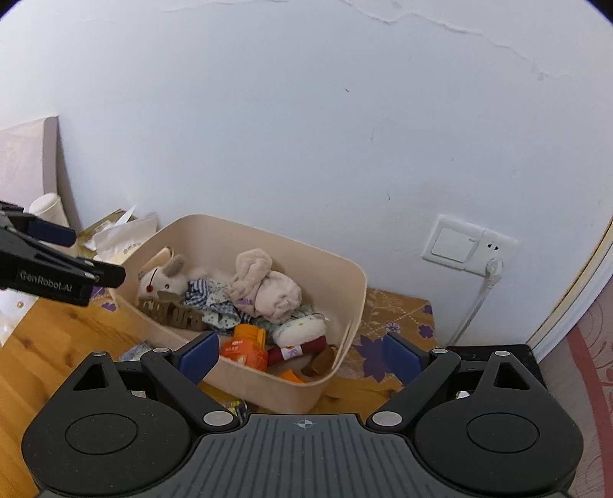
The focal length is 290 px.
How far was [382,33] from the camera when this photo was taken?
10.96 inches

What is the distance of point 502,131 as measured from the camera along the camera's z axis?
1.048 feet

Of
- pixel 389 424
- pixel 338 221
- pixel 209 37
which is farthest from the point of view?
pixel 338 221

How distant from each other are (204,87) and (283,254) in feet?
0.90

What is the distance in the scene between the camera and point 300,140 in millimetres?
378

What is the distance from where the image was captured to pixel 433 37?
0.27 m

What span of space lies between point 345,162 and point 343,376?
0.995ft

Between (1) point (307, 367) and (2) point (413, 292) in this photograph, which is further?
(2) point (413, 292)

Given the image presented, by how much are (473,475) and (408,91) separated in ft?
1.37

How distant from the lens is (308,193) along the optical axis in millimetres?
427

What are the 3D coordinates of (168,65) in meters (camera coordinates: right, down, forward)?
(-0.212, -0.300, 0.301)

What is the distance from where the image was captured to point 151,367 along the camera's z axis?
2.89 inches

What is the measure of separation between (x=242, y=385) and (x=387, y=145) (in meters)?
0.36

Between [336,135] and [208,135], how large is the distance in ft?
0.62

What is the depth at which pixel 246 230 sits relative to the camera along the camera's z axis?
1.268 feet

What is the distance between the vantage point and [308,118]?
0.36m

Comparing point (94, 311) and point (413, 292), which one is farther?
point (413, 292)

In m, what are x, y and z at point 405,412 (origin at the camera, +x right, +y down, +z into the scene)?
(0.022, 0.034, 0.059)

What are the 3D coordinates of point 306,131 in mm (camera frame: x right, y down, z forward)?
(-8, -193, 371)

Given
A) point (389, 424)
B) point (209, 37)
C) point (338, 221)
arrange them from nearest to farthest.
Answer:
point (389, 424) → point (209, 37) → point (338, 221)

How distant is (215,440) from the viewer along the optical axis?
4.8 centimetres

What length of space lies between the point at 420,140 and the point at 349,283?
0.763ft
